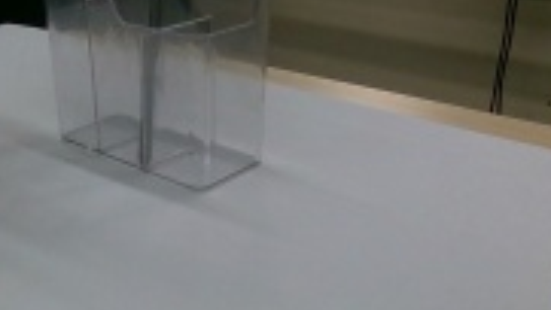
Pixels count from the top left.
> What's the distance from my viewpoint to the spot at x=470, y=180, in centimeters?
Maybe 39cm.
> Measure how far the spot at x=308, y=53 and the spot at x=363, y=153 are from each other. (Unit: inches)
The distance is about 56in.
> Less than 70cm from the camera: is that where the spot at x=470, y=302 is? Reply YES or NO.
YES
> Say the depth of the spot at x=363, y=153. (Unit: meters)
Depth: 0.42m.
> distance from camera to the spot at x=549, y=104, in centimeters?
Roughly 156cm from the viewpoint.
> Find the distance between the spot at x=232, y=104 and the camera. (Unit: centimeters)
36cm, roughly.
